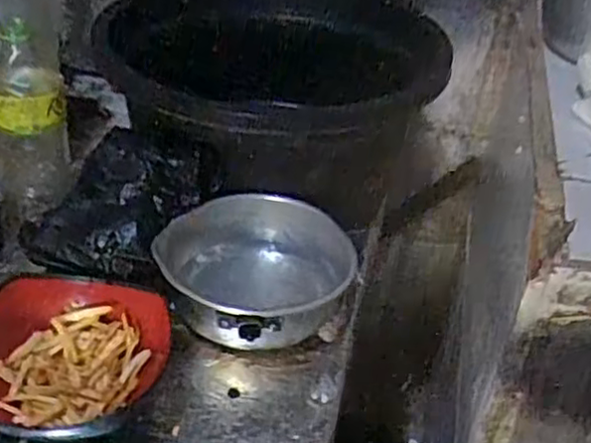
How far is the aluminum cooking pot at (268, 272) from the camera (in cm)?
73.4
